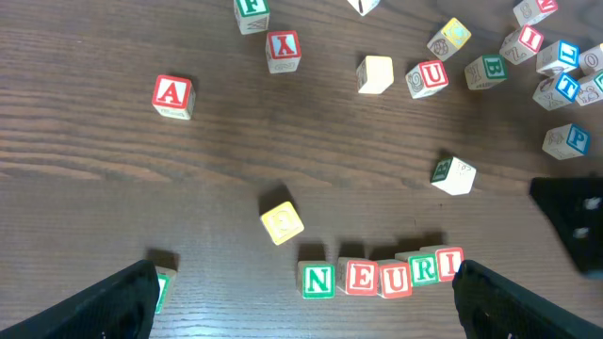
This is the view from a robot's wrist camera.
If this photo were flipped top-to-bottom, on which side would the blue-lettered cube at (x=566, y=144) appear, right or left?
right

If the photo is rotated 90 degrees clockwise, which ends up farther left: the red-edged cube at (x=356, y=269) or the blue-lettered cube at (x=566, y=144)?
the red-edged cube

If the box drawn around the blue-lettered cube at (x=566, y=144) is expanded until it covers the red-edged cube at (x=356, y=269) too, which vertical edge of the box stays where it was, the left or right one?
right

